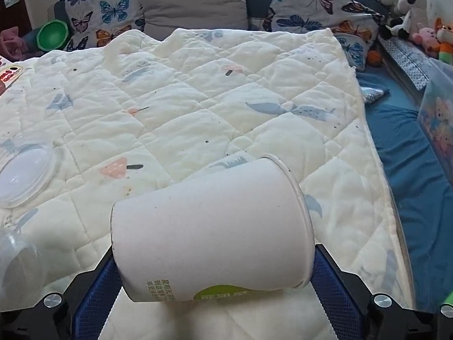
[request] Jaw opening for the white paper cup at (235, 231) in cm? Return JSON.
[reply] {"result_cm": 5.7}
